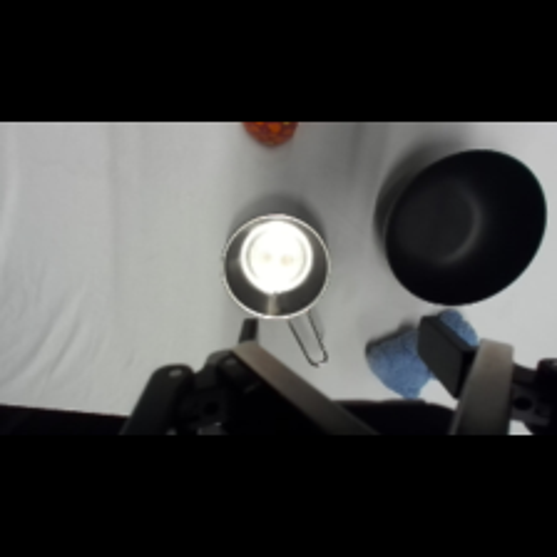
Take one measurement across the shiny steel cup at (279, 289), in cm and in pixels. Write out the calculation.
True size ≈ 12.3 cm
Endpoints: (227, 289), (324, 289)
Size in pixels = 324 − 227 = 97 px
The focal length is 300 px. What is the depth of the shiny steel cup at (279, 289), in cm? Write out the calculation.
Distance from the camera = focal length × true size ÷ size in pixels = 300 × 12.3 ÷ 97 = 38.0 cm
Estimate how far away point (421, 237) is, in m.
0.391
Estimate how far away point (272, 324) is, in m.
0.437
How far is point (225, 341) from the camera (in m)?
0.448
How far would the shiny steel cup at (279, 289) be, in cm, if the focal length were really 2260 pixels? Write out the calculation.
Distance from the camera = focal length × true size ÷ size in pixels = 2260 × 12.3 ÷ 97 = 286.6 cm
